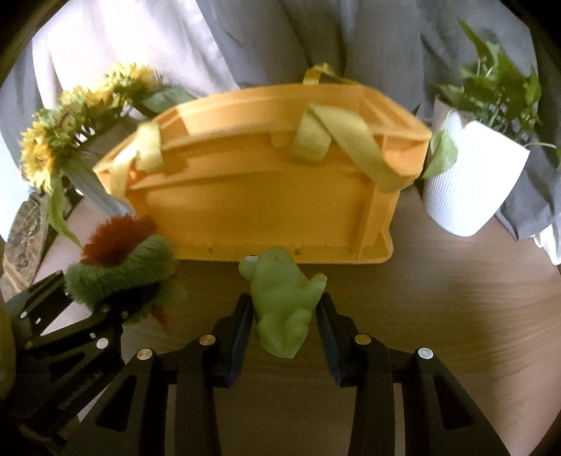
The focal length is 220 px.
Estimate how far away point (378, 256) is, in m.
0.197
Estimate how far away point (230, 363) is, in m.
0.067
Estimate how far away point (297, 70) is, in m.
0.243
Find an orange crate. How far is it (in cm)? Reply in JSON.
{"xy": [232, 193], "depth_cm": 16.7}
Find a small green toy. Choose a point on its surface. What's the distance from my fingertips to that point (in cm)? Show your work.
Where the fingertips would meet: at (285, 300), depth ≈ 12.9 cm
Small green toy: at (285, 298), depth ≈ 10.2 cm
Forward = object depth - fingertip depth = 10.2 - 12.9 = -2.7 cm
Right of the fingertips ≈ 0.0 cm
Down from the fingertips ≈ -0.9 cm
Straight-line distance = √(forward² + right² + down²) = √((-2.7)² + 0.0² + (-0.9)²) = 2.8 cm
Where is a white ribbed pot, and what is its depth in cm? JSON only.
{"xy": [466, 195], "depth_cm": 17.5}
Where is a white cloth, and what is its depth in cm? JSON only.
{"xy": [201, 72], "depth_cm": 25.4}
